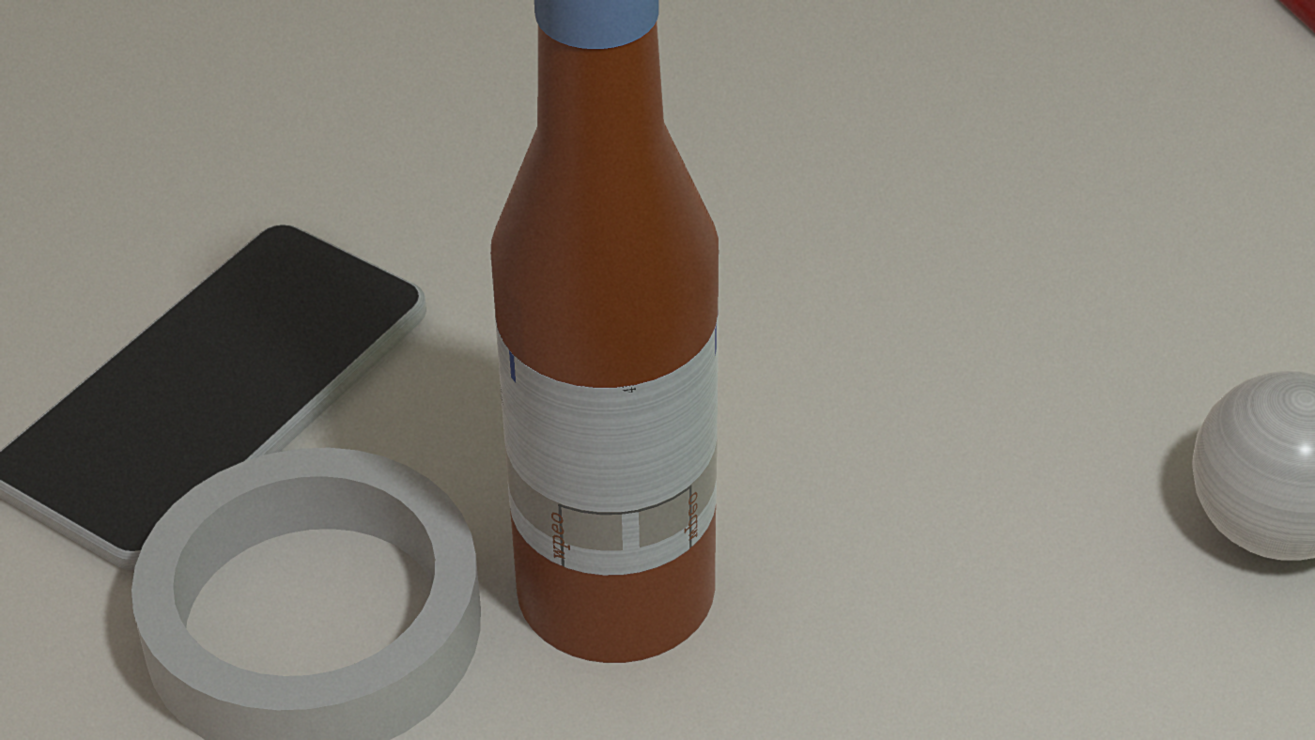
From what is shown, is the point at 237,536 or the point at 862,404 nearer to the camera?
the point at 237,536

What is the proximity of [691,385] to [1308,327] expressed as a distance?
26.6cm

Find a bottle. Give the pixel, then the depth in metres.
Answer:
[608, 348], 0.634 metres

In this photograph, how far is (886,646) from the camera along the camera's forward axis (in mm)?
729

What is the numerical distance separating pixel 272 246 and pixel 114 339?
62 mm

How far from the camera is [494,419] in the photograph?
796 millimetres

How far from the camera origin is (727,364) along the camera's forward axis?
813 millimetres

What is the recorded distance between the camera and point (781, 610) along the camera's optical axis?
0.739 metres

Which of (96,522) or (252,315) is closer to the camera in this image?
(96,522)

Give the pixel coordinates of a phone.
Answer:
[208, 388]

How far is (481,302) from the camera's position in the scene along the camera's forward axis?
83.5 cm

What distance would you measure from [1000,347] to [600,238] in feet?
0.781

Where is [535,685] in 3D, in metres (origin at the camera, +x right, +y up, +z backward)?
(-0.035, -0.092, -0.720)

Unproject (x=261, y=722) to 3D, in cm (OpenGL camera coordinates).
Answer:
(-11.0, -9.8, -68.9)

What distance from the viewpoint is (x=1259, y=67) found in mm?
921

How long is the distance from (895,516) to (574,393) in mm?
157

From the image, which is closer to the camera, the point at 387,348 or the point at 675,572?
the point at 675,572

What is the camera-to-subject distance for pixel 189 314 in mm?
820

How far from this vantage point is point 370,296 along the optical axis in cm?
82.5
